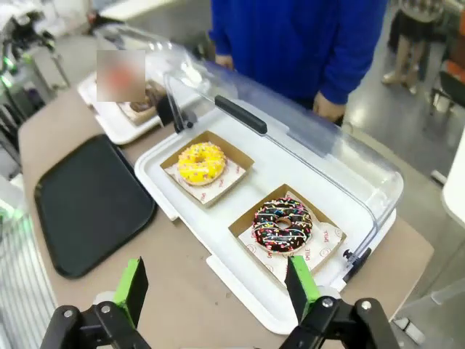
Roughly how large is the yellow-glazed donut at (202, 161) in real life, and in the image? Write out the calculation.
Actual size ≈ 9.1 cm
Edges: (182, 177), (221, 150)
Apparent size = √((221 − 182)² + (177 − 150)²) = 47 px
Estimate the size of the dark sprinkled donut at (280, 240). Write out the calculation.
Actual size ≈ 9.3 cm
Edges: (253, 225), (312, 225)
Apparent size = 312 − 253 = 59 px
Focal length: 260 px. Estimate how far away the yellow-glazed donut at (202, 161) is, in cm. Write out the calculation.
Distance from the camera = focal length × actual size ÷ apparent size = 260 × 9.1 ÷ 47 = 50.3 cm
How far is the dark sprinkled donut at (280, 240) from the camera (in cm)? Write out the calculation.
Distance from the camera = focal length × actual size ÷ apparent size = 260 × 9.3 ÷ 59 = 41.0 cm
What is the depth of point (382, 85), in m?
1.849
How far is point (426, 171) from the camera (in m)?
1.320
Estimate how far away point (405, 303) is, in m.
0.917
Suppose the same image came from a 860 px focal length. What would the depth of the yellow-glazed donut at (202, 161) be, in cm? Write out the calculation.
Distance from the camera = focal length × actual size ÷ apparent size = 860 × 9.1 ÷ 47 = 166.5 cm
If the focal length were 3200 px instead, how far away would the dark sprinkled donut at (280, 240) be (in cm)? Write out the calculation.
Distance from the camera = focal length × actual size ÷ apparent size = 3200 × 9.3 ÷ 59 = 504.4 cm
